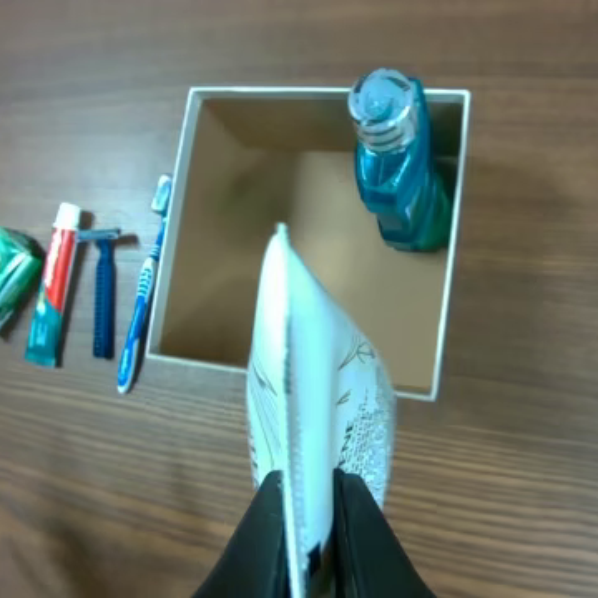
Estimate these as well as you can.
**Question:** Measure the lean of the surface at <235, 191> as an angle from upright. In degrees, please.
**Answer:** 6

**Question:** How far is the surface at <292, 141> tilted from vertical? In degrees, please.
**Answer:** 1

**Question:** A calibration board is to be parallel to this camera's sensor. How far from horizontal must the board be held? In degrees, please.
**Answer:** 18

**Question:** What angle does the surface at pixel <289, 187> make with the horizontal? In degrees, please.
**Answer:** 1

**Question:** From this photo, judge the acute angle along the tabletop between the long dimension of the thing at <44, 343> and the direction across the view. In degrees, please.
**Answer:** 73

